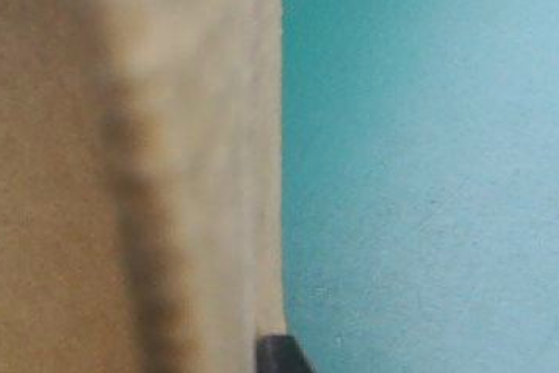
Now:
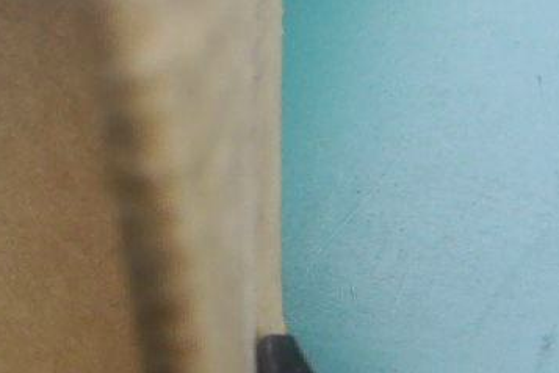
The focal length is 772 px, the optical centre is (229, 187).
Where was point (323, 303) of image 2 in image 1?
[389, 307]
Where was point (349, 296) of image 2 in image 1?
[416, 304]
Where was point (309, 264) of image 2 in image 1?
[377, 268]
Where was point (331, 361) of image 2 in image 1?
[393, 365]
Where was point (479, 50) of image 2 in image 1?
out of view
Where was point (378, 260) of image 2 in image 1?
[447, 271]
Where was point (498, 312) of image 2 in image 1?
out of view
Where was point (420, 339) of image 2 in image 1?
[485, 351]
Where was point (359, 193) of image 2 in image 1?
[432, 203]
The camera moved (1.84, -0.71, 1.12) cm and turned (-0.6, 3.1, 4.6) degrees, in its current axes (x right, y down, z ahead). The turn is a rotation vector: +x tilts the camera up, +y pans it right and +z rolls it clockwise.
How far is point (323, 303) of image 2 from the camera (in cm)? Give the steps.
Same point in image 1: (389, 307)
Lens distortion: small
With the camera's turn undone = (389, 307) rotated by (0.6, -3.1, -4.6) degrees = (354, 286)
Disparity in x = 354 − 323 = 31 px
Pixels from centre = 354 − 229 = 125 px
Depth = (focal length × move right − pixels from centre × move ahead) ÷ disparity = (772 × 1.84 − 125 × 1.12) ÷ 31 = (1420.48 − 140) ÷ 31 = 1280.48 ÷ 31 = 41.3 cm
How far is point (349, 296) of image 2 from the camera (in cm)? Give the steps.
Same point in image 1: (416, 304)
Lens distortion: small
With the camera's turn undone = (416, 304) rotated by (0.6, -3.1, -4.6) degrees = (380, 281)
Disparity in x = 380 − 349 = 31 px
Pixels from centre = 380 − 229 = 151 px
Depth = (focal length × move right − pixels from centre × move ahead) ÷ disparity = (772 × 1.84 − 151 × 1.12) ÷ 31 = (1420.48 − 169.12) ÷ 31 = 1251.36 ÷ 31 = 40.4 cm
